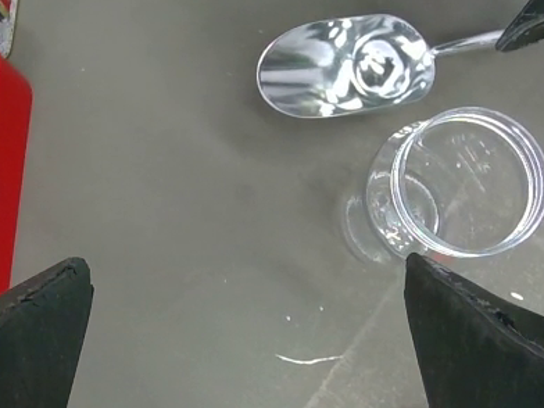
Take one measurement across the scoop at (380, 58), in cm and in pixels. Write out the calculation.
True size ≈ 5.5 cm
Opposite edges: (376, 16), (385, 107)
Size in the image = √((385 - 376)² + (107 - 16)²) = 91 px
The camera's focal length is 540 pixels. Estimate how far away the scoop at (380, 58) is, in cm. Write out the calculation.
Distance from the camera = focal length · true size / size in the image = 540 · 5.5 / 91 = 32.6 cm
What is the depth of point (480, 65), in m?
0.361
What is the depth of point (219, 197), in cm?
35.1
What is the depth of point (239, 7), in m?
0.371
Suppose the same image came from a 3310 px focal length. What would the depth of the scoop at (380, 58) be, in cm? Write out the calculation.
Distance from the camera = focal length · true size / size in the image = 3310 · 5.5 / 91 = 200.1 cm
